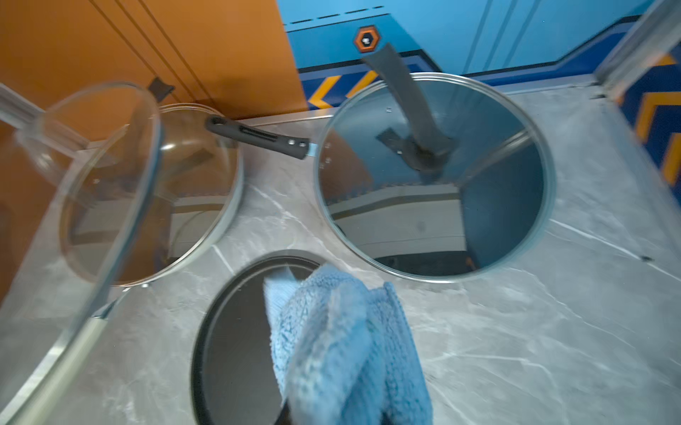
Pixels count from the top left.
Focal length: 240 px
Q1. Next, the distance between the point at (x=258, y=138) and the point at (x=71, y=391).
A1. 47.0 cm

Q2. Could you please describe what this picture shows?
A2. A light blue cloth is held over a dark round pan on a grey marbled surface, with glass-lidded cookware around it and orange and blue panels behind.

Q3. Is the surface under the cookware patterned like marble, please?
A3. Yes, it is.

Q4. Checking: how far is the point at (x=258, y=138) from my camera right now?
A4. 37.8 cm

